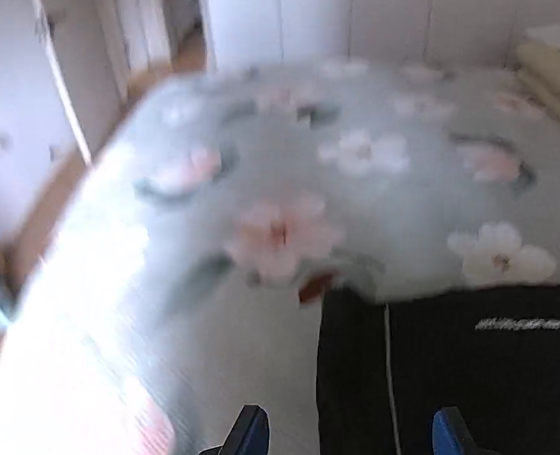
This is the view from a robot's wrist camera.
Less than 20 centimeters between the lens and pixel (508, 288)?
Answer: no
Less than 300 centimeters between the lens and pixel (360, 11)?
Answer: yes
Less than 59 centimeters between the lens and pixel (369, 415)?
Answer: yes
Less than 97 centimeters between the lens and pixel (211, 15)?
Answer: no
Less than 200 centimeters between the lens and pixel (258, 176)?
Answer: yes
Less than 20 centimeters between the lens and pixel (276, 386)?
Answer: no
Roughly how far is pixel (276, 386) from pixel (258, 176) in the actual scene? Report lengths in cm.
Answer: About 47.1 centimeters apart.
